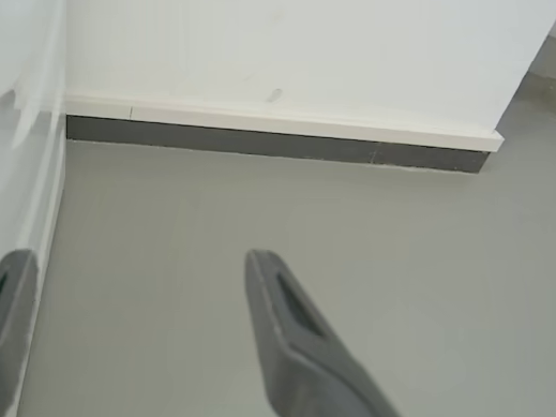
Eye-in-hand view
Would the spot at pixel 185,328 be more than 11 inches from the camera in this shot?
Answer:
Yes
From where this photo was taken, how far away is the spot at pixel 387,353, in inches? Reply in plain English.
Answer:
The distance between the lens and the spot at pixel 387,353 is 25 inches.
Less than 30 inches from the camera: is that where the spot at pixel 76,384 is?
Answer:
Yes
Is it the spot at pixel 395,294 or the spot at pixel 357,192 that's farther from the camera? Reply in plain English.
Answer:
Between the spot at pixel 395,294 and the spot at pixel 357,192, the more distant from the lens is the spot at pixel 357,192.
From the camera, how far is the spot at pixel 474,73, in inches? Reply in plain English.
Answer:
In camera coordinates, the spot at pixel 474,73 has a depth of 34 inches.
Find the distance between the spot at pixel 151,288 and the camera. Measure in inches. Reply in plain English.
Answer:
The spot at pixel 151,288 appears at a camera distance of 24 inches.
